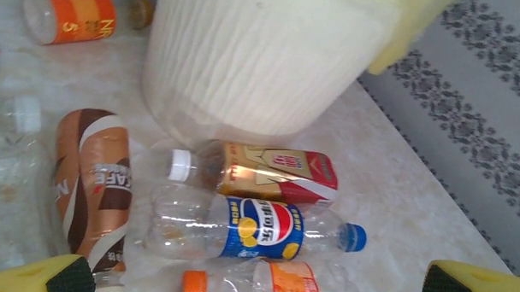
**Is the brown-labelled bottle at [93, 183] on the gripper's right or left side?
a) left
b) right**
a

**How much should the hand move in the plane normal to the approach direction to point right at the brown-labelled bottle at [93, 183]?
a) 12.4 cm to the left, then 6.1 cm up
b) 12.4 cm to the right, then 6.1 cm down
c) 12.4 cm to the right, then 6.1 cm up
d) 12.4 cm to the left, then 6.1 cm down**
d

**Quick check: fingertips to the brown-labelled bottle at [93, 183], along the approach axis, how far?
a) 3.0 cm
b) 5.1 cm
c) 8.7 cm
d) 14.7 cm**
d

